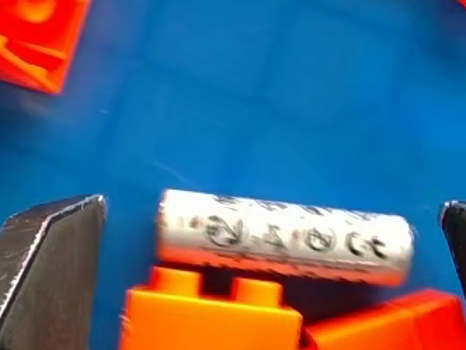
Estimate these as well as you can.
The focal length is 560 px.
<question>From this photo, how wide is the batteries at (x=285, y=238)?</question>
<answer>The batteries at (x=285, y=238) measures 14mm across.</answer>
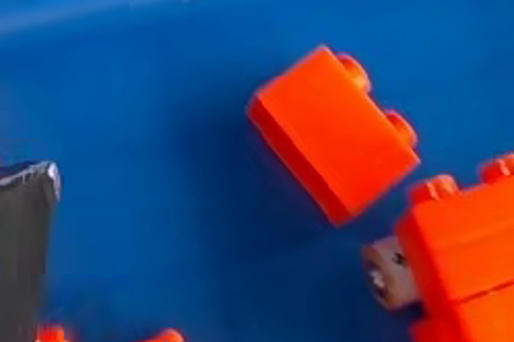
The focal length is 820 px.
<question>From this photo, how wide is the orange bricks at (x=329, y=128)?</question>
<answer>The orange bricks at (x=329, y=128) measures 22mm across.</answer>
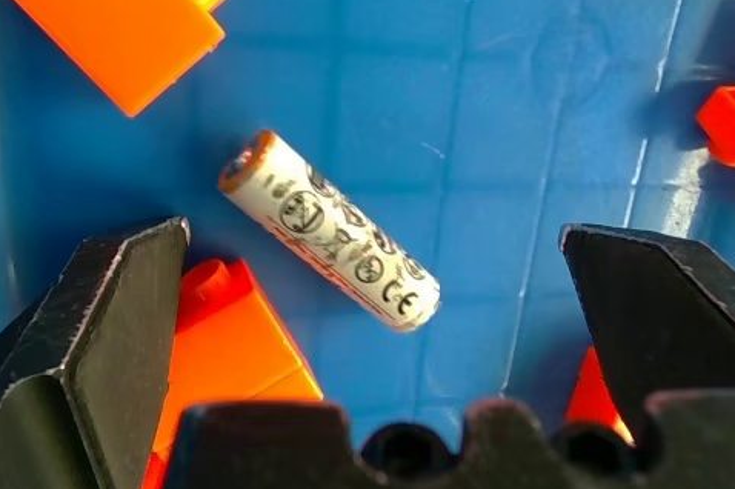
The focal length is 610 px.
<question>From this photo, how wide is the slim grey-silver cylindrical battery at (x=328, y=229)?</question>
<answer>The slim grey-silver cylindrical battery at (x=328, y=229) measures 13mm across.</answer>
